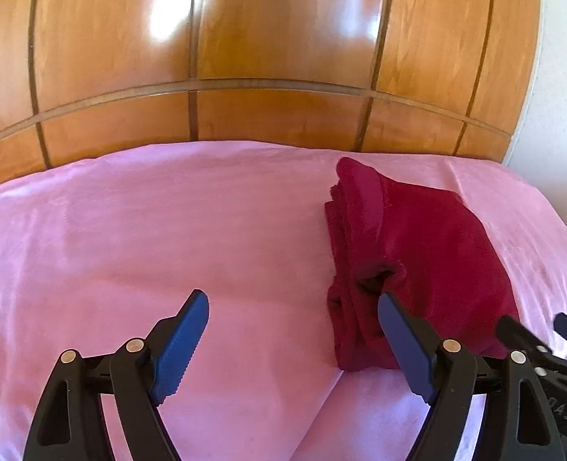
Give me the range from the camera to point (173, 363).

Approximately 7 centimeters.

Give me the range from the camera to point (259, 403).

Approximately 17 centimeters.

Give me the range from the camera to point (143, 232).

Approximately 29 centimeters.

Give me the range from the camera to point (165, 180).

Approximately 37 centimeters.

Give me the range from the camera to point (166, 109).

Approximately 43 centimeters.

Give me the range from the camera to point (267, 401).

Approximately 17 centimeters.

